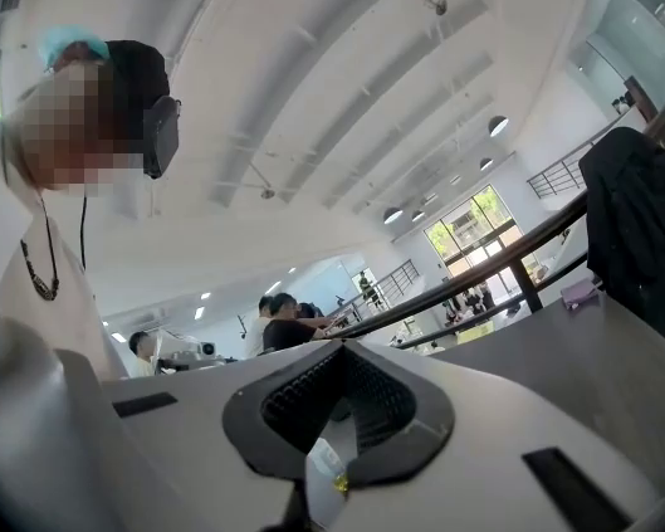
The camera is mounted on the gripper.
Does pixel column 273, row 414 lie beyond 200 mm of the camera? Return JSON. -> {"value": false}
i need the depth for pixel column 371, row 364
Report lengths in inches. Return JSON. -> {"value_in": 3.5}
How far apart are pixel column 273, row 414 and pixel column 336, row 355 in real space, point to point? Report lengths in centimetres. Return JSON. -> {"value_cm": 4.6}
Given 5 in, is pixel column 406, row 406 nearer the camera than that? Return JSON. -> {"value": true}
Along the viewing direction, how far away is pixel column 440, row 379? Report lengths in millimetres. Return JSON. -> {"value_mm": 67}
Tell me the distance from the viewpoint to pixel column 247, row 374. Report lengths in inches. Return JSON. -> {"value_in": 3.1}
